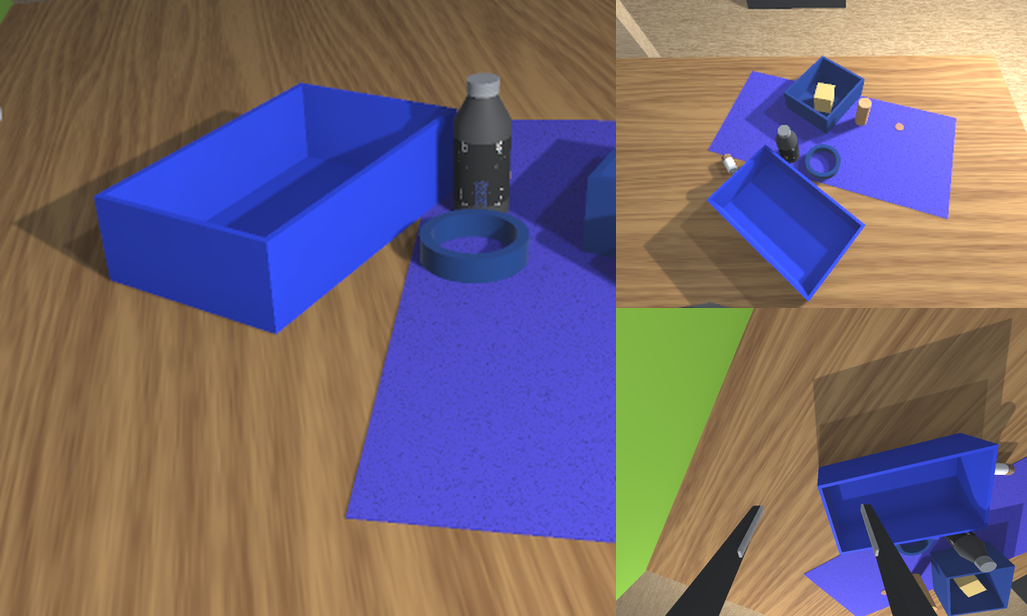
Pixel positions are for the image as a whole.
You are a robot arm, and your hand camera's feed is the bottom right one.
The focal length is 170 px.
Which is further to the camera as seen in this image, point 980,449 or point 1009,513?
point 1009,513

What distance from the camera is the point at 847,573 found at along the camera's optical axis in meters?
0.534

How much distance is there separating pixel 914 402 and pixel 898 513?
0.898ft

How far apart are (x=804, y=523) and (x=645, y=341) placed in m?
0.432

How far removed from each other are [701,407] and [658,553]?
1.707 ft

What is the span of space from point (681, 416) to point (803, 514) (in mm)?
331

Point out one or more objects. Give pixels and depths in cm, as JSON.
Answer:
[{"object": "bottle", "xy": [972, 550], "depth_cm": 34.1}, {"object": "block", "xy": [970, 585], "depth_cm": 44.5}, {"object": "battery", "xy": [1005, 469], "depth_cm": 35.7}, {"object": "bin", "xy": [911, 491], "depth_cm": 40.8}]

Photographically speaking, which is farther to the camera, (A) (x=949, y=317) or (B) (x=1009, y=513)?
(B) (x=1009, y=513)

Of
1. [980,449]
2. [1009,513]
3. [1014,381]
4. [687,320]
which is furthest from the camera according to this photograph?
[1009,513]

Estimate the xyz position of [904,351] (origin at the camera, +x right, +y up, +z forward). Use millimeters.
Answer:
(149, 199, 300)

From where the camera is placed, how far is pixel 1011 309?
0.275 metres

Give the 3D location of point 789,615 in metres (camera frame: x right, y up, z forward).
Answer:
(-0.121, -0.587, 0.635)

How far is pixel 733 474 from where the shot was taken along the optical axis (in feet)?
1.318

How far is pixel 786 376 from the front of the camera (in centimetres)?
31.9

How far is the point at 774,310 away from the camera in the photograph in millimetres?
280

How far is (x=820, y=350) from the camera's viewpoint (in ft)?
0.987

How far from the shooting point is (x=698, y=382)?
10.40 inches

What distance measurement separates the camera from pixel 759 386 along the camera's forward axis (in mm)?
326
